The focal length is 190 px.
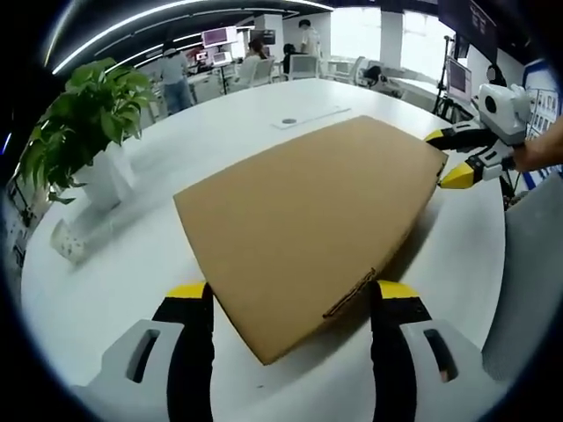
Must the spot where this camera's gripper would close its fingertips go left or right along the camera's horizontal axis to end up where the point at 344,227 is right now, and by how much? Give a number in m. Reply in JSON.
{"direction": "right", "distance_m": 0.038}

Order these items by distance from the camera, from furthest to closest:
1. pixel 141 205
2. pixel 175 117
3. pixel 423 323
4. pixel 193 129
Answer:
pixel 175 117, pixel 193 129, pixel 141 205, pixel 423 323

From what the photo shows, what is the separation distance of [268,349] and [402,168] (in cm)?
18.6

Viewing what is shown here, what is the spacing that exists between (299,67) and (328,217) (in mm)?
2959

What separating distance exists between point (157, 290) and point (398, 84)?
2632mm

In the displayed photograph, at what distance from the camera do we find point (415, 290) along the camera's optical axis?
161 mm

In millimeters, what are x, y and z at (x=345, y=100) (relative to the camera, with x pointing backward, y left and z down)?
(-621, -216, -399)

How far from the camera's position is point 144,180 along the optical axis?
0.330m

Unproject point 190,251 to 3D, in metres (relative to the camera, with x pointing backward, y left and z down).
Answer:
(-0.212, 0.128, 0.061)

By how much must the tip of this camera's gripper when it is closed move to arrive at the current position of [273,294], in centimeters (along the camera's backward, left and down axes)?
(3.6, 0.6, -0.3)

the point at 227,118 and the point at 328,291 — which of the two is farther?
the point at 227,118

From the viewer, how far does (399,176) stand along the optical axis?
15.2 cm

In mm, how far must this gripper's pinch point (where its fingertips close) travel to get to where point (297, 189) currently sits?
64

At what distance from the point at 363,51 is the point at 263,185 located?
18.543ft

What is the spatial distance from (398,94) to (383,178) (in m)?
4.443

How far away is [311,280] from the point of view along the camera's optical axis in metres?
0.093

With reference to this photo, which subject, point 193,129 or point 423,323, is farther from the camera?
point 193,129

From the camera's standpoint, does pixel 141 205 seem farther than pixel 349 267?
Yes

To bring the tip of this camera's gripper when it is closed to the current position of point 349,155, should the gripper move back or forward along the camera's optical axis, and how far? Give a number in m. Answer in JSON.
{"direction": "forward", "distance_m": 0.049}

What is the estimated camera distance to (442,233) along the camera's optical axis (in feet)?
0.679

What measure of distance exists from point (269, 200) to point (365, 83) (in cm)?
478.2

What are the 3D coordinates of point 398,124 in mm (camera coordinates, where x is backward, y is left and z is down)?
(-474, -343, -249)

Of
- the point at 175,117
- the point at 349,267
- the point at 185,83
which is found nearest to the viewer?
the point at 349,267

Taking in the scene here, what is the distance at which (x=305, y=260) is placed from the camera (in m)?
0.101

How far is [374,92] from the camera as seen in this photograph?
778mm

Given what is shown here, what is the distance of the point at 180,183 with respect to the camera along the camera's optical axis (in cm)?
31.0

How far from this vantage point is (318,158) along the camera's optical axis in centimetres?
16.8
